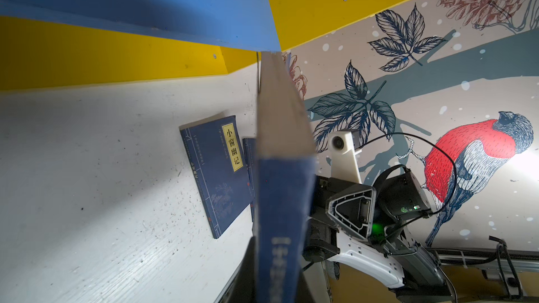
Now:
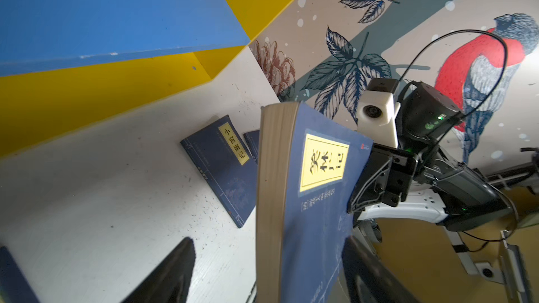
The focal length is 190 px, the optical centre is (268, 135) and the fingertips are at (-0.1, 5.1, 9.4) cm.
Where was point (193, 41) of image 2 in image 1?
[233, 38]
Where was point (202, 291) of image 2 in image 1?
[160, 302]
